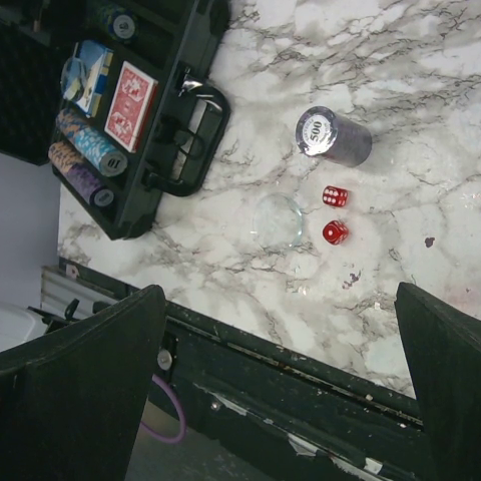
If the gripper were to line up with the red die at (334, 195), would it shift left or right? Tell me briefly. Right for the red die at (334, 195).
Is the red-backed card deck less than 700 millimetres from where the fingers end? Yes
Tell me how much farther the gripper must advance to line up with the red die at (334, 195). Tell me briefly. 188 millimetres or so.
